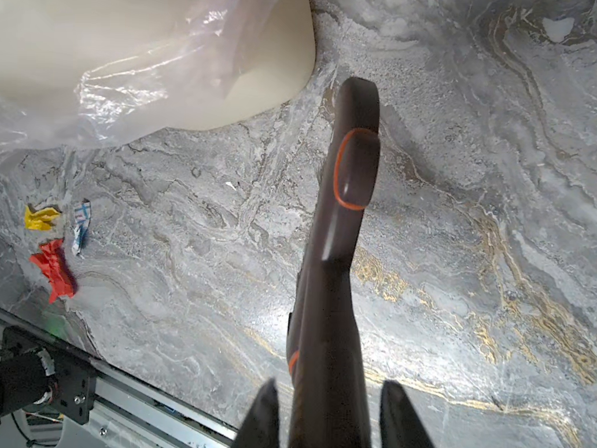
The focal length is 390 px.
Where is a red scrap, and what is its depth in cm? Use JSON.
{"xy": [51, 260], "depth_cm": 53.2}
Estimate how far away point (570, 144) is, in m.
0.292
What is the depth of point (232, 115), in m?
0.368
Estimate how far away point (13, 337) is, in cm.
57.3
